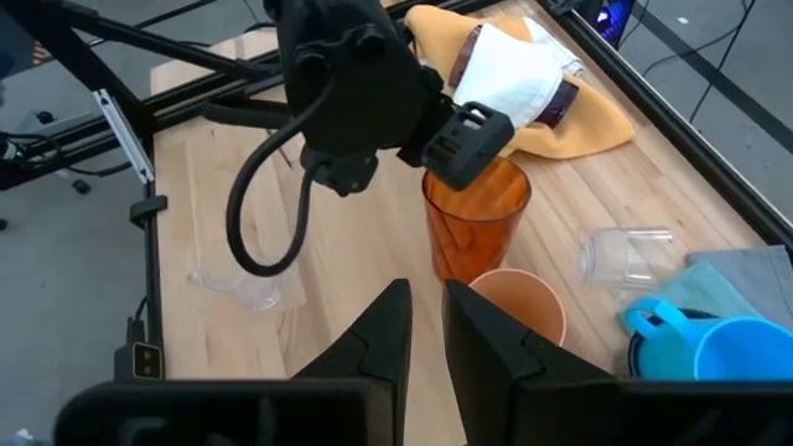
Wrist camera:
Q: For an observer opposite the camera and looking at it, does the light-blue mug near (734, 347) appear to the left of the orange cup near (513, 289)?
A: yes
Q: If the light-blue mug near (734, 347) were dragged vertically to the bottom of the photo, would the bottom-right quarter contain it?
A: yes
